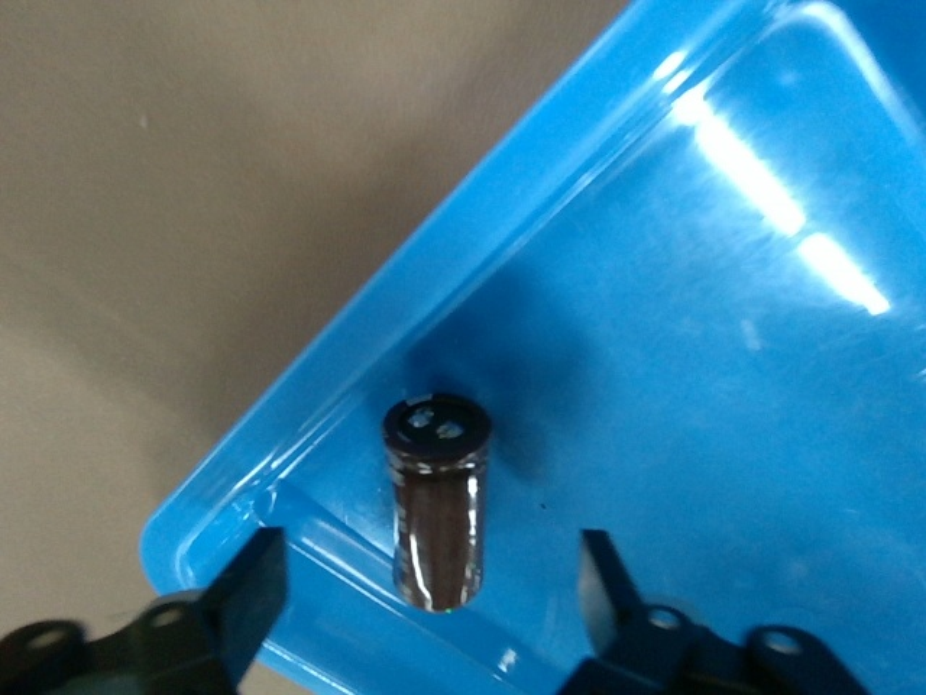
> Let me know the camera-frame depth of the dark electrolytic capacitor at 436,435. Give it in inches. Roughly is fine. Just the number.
6
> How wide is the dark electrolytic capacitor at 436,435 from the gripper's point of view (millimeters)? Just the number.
24
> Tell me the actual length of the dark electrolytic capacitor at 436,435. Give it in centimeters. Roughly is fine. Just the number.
7
